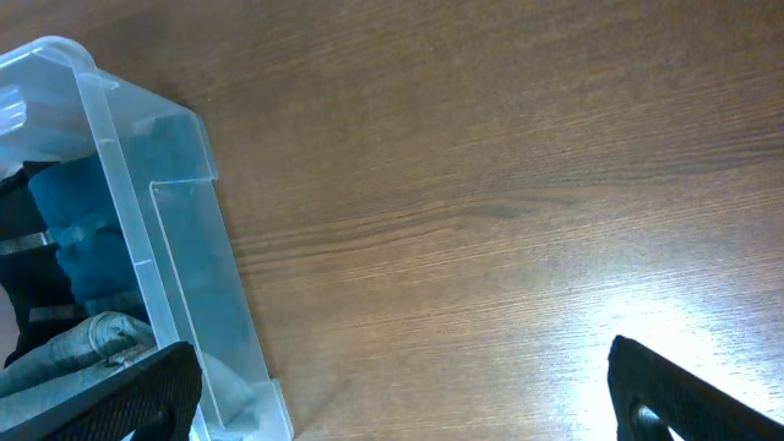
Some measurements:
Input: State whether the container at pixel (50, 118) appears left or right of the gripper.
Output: left
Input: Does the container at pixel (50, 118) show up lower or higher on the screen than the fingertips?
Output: higher
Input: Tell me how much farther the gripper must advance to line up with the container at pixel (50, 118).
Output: 248 millimeters
